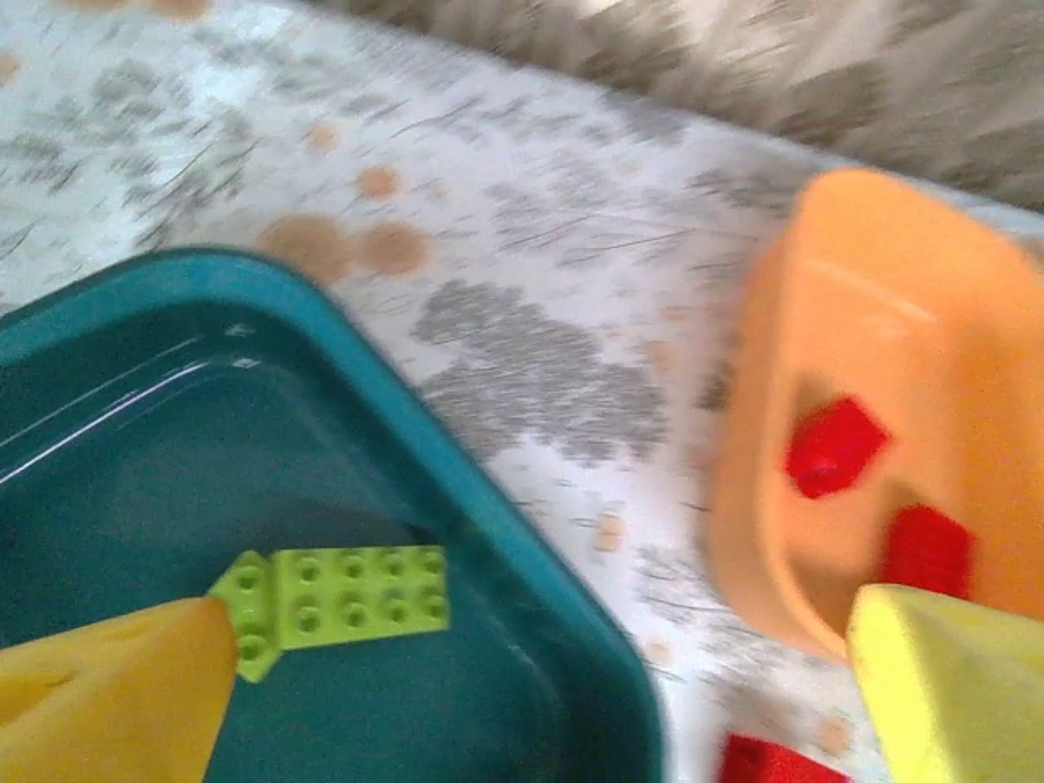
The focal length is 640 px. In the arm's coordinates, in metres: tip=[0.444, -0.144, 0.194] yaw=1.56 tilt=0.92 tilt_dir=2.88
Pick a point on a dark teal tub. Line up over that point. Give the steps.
Dark teal tub: at (491, 540)
Spot straight below the gripper: (401, 661)
Error right in the picture ≈ 0.025 m
Error up in the picture ≈ 0.039 m
Picture right, in the arm's axes = (cos(yaw), sin(yaw)) = (cos(1.56), sin(1.56)) = (0.011, 1.000)
Picture up, in the arm's axes = (-sin(yaw), cos(yaw)) = (-1.000, 0.011)
Move = error right × picture right + error up × picture up = 0.025 × (0.011, 1.000) + 0.039 × (-1.000, 0.011) = (-0.039, 0.025) m
Target = tip + move = (0.444, -0.144) + (-0.039, 0.025) = (0.405, -0.119) m
Distance to move = √((-0.039)² + 0.025²) = 0.046 m
Lined up already (within 0.02 m)? 0.046 ≥ 0.02, so no
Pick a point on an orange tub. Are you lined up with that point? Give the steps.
Orange tub: at (767, 473)
Spot straight below the gripper: (401, 661)
Error right in the picture ≈ 0.125 m
Error up in the picture ≈ 0.063 m
Picture right, in the arm's axes = (cos(yaw), sin(yaw)) = (cos(1.56), sin(1.56)) = (0.011, 1.000)
Picture up, in the arm's axes = (-sin(yaw), cos(yaw)) = (-1.000, 0.011)
Move = error right × picture right + error up × picture up = 0.125 × (0.011, 1.000) + 0.063 × (-1.000, 0.011) = (-0.062, 0.126) m
Target = tip + move = (0.444, -0.144) + (-0.062, 0.126) = (0.382, -0.018) m
Distance to move = √((-0.062)² + 0.126²) = 0.140 m
Lined up (within 0.02 m)? 0.140 ≥ 0.02, so no
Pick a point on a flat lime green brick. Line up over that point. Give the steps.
Flat lime green brick: at (351, 592)
Spot straight below the gripper: (401, 661)
Error right in the picture ≈ -0.022 m
Error up in the picture ≈ 0.022 m
Picture right, in the arm's axes = (cos(yaw), sin(yaw)) = (cos(1.56), sin(1.56)) = (0.011, 1.000)
Picture up, in the arm's axes = (-sin(yaw), cos(yaw)) = (-1.000, 0.011)
Move = error right × picture right + error up × picture up = -0.022 × (0.011, 1.000) + 0.022 × (-1.000, 0.011) = (-0.022, -0.022) m
Target = tip + move = (0.444, -0.144) + (-0.022, -0.022) = (0.422, -0.166) m
Distance to move = √((-0.022)² + (-0.022)²) = 0.031 m
Lined up already (within 0.02 m)? 0.031 ≥ 0.02, so no
